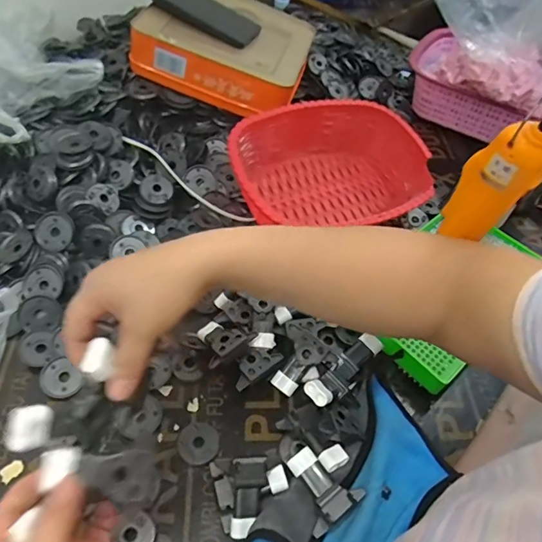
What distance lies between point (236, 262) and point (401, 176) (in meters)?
0.445

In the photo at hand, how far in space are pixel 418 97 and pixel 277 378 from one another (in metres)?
0.592

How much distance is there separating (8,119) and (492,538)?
0.624 meters

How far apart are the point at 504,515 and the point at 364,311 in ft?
0.494

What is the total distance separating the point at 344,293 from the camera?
33.4 centimetres

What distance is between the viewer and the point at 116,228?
21.60 inches

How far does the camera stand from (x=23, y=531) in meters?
0.271

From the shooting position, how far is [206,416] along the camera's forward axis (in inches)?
17.92

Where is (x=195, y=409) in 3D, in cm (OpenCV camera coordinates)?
(-7.6, 13.9, 45.9)

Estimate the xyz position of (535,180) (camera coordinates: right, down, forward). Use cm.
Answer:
(17.8, -6.1, 30.8)

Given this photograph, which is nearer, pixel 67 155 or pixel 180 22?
pixel 67 155

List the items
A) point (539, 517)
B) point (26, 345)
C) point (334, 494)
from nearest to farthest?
point (539, 517)
point (334, 494)
point (26, 345)

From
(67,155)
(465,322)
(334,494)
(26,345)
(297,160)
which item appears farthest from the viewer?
(297,160)

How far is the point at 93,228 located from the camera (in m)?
0.524

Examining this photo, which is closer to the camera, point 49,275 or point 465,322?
point 465,322

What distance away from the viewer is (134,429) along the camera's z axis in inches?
17.35

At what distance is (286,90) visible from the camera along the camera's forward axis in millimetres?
635

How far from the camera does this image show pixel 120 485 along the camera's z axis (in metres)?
0.297

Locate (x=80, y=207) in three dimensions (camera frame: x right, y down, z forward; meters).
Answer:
(-0.221, -0.073, 0.529)

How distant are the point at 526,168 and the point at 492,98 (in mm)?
474

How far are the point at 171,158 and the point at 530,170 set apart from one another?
16.47 inches

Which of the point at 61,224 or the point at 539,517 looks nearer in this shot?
the point at 539,517

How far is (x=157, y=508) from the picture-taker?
401 millimetres
